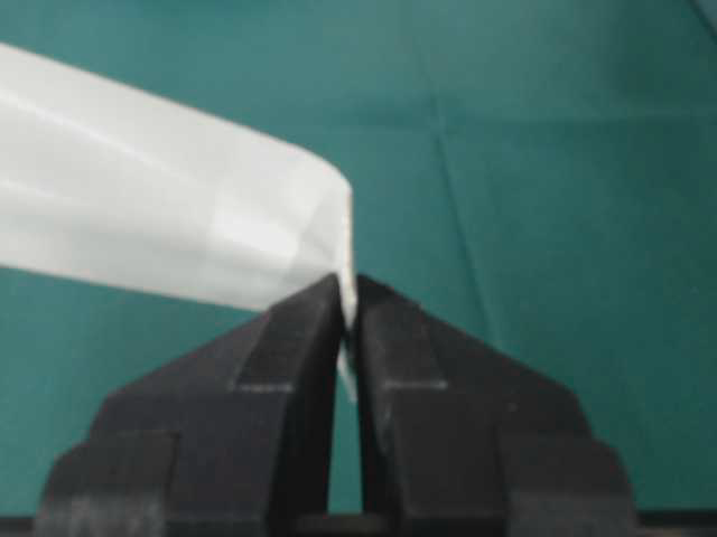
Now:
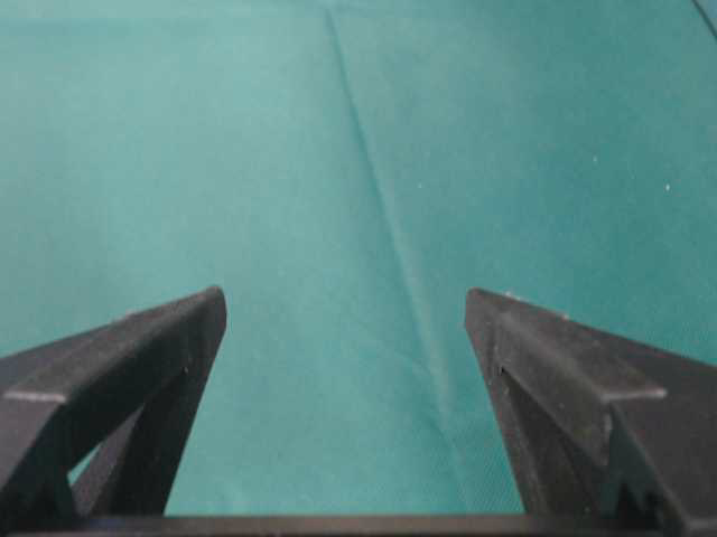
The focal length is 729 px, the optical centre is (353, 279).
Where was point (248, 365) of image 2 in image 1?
hidden
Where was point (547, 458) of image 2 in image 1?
on the gripper
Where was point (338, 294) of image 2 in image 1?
hidden
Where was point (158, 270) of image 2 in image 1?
hidden
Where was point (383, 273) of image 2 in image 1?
hidden
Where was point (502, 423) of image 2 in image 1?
on the gripper
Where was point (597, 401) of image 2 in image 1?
on the gripper
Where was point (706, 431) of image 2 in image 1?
on the gripper
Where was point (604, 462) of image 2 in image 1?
on the gripper
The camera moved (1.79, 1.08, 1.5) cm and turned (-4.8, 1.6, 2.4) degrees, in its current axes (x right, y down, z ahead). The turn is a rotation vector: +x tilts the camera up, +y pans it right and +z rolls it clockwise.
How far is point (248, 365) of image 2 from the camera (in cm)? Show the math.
In image 1: hidden, so can't triangulate
Depth ≈ 28.0 cm
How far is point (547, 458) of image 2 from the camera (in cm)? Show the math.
In image 1: it moves with the camera, so can't triangulate
Depth ≈ 12.1 cm
